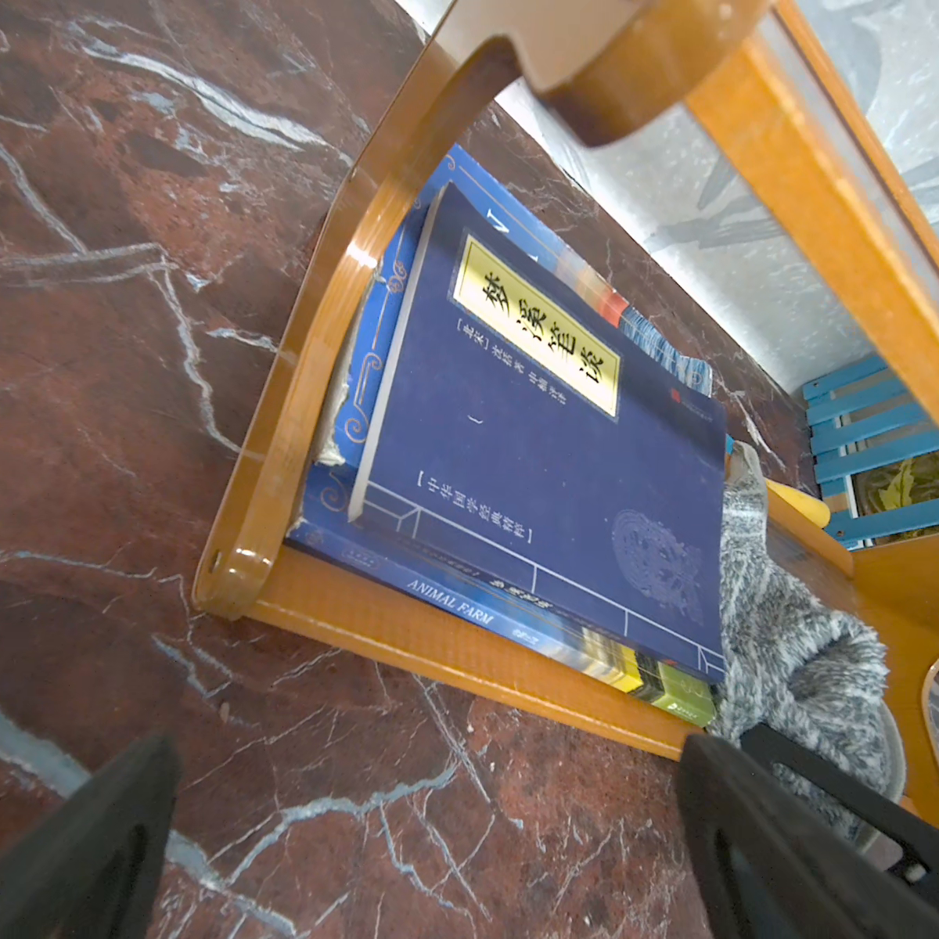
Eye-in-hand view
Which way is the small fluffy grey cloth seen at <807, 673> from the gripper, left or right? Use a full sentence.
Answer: The side of the gripper that the small fluffy grey cloth seen at <807, 673> is on is the right.
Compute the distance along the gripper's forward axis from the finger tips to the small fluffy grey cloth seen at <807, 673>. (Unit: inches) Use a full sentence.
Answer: For the fingertips to be even with the small fluffy grey cloth seen at <807, 673>, the arm must advance 5.1 inches.
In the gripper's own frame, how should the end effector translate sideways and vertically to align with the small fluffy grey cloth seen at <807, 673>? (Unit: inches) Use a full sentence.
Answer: The sideways and vertical offset from the gripper's axis to the small fluffy grey cloth seen at <807, 673> is 7.6 inches to the right and 4.7 inches down.
